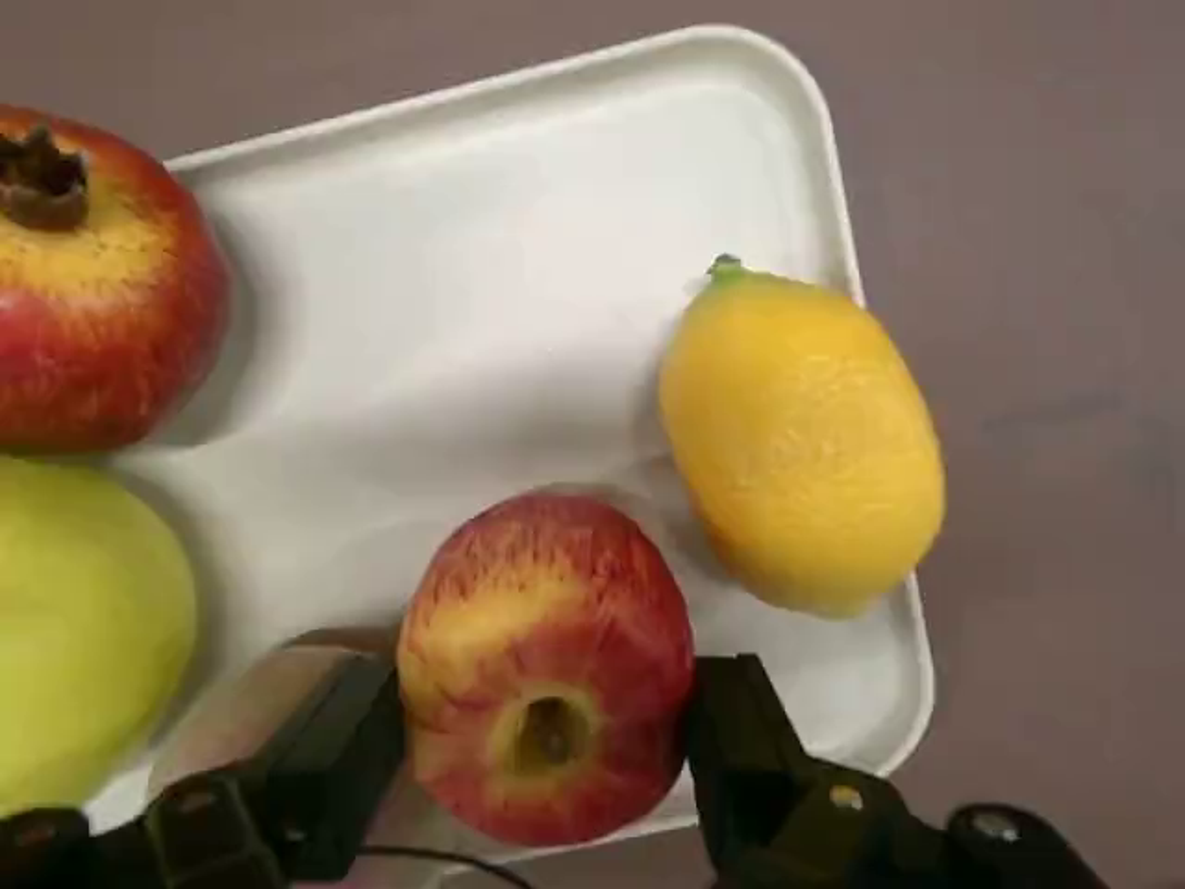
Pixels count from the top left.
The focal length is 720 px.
- If a box is put right beside the red apple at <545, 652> on its right-hand side in the picture, is it horizontally closer to the large yellow fruit at <797, 417> than the red apple is?
= yes
- Sweeping the gripper from the image's right edge toward its left edge, which object does it meet first, the red apple or the large yellow fruit at <797, 417>?
= the large yellow fruit
